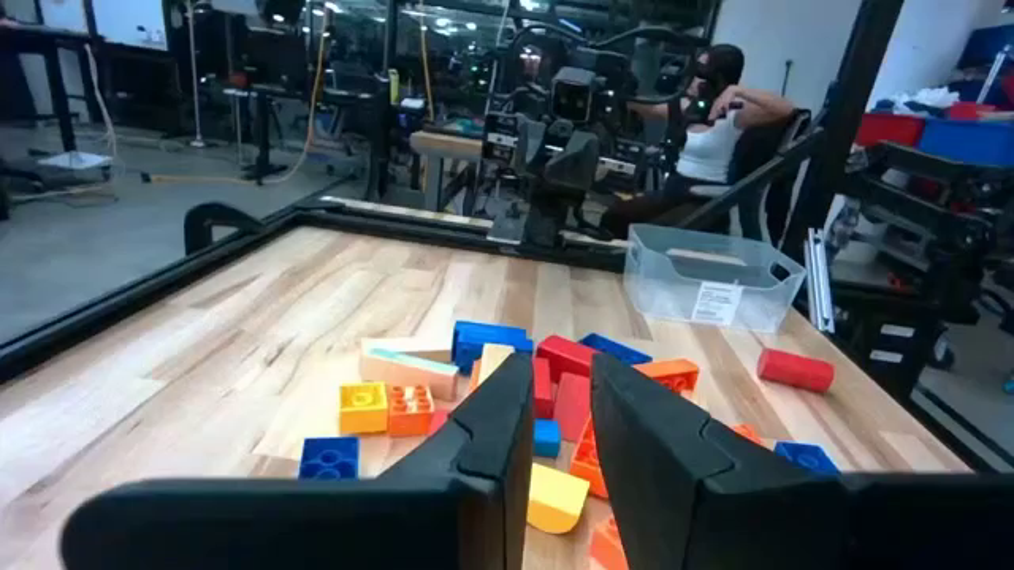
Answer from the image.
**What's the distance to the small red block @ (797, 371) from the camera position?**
Approximately 44.8cm.

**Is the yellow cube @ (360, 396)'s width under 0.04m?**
yes

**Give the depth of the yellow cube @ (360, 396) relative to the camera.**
Depth: 33.4cm.

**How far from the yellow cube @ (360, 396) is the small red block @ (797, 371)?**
roughly 36.8cm

